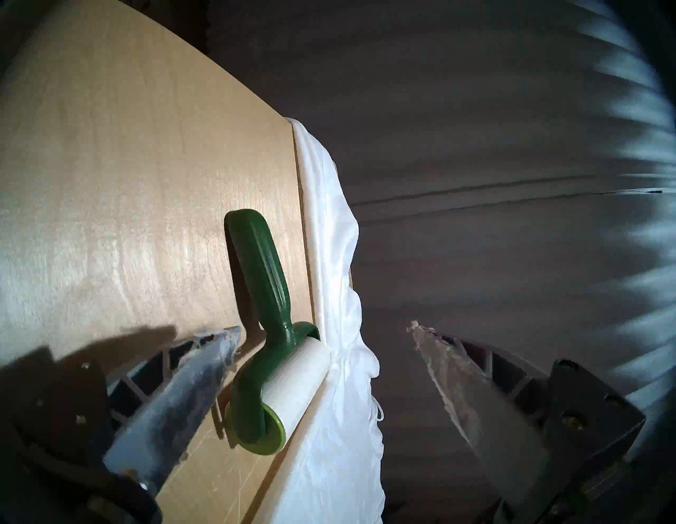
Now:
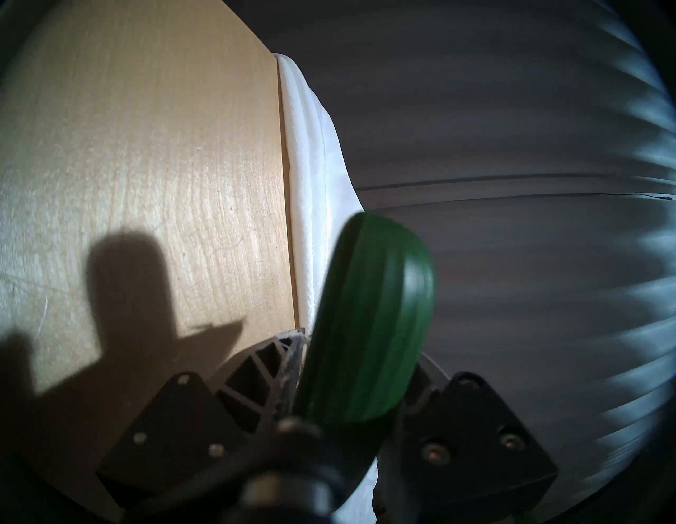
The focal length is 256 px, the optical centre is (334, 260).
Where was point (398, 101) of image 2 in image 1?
[389, 126]
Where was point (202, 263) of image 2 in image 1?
hidden
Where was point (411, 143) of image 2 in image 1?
[402, 162]
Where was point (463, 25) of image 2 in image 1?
[443, 51]
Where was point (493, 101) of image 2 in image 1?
[473, 119]
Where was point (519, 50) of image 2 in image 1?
[496, 69]
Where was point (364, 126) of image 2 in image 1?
[360, 150]
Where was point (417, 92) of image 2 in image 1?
[405, 117]
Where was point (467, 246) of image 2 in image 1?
[459, 250]
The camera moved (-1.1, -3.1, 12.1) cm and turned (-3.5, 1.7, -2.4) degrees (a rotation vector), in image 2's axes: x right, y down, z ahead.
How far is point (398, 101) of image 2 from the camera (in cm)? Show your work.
In image 1: (389, 126)
Lens distortion: too large to triangulate
Depth by eye ≈ 87.4 cm
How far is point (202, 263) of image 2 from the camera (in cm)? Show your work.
In image 1: hidden, so can't triangulate
Depth by eye ≈ 11.0 cm
